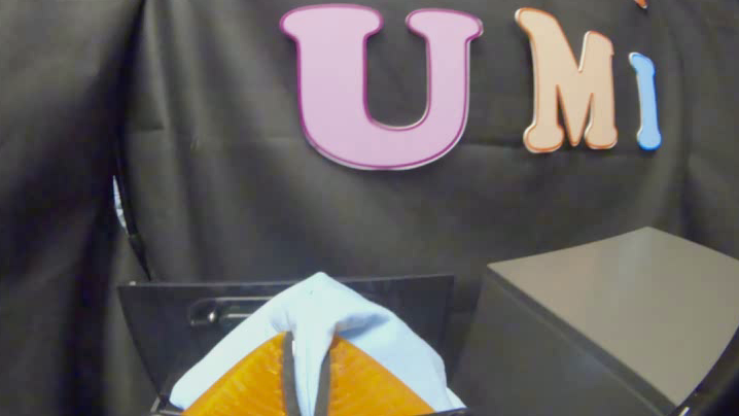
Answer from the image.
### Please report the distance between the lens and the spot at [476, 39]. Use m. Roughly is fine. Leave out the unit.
0.48

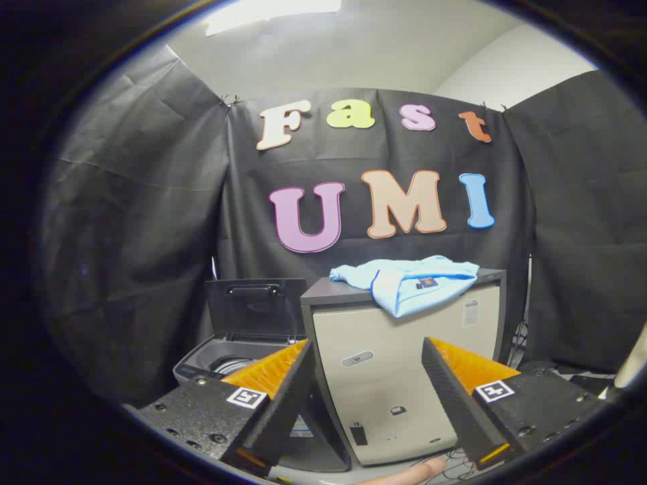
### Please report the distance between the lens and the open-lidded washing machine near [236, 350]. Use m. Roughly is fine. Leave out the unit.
0.58

